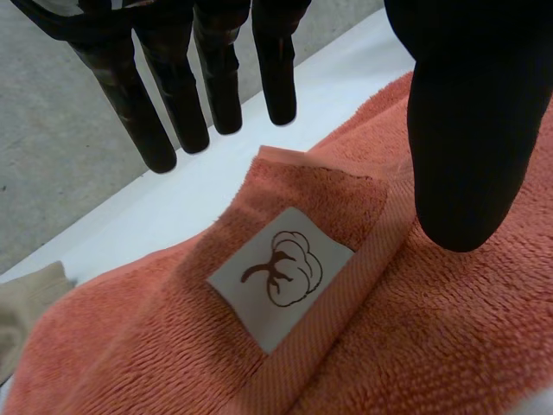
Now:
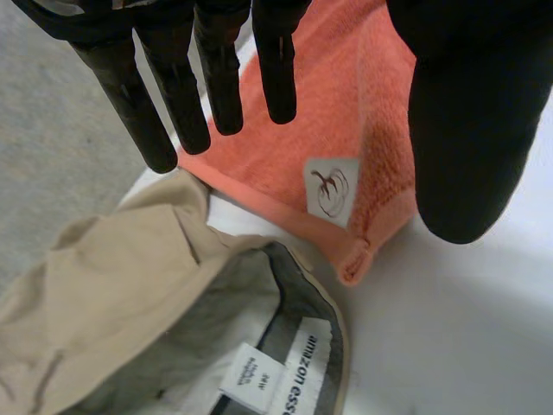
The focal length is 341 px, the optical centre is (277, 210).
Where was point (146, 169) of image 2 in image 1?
[64, 231]
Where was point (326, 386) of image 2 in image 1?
out of view
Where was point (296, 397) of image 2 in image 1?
out of view
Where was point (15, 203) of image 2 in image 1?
out of view
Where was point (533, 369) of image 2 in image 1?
out of view
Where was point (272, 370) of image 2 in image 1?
out of view
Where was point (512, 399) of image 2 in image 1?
out of view
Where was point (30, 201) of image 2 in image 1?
out of view
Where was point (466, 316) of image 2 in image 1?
out of view
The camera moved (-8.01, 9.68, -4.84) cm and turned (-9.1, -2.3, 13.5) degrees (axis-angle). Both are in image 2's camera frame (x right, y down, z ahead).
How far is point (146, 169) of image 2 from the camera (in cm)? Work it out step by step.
In image 1: (64, 231)
Lens distortion: small
Without the rotation = (64, 231) rotated by (9.1, 2.3, -13.5) degrees = (88, 224)
Disparity in x = 88 − 146 = -58 px
Pixels from centre = 88 − 277 = -189 px
Depth = (focal length × move right − pixels from centre × move ahead) / disparity = (341 × (-8.01) − (-189) × (-4.84)) / (-58) = (-2731.41 − 914.76) / (-58) = -3646.17 / (-58) = 62.9 cm
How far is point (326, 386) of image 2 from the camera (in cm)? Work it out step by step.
In image 1: out of view, so can't triangulate
Estimated depth ≈ 13.3 cm
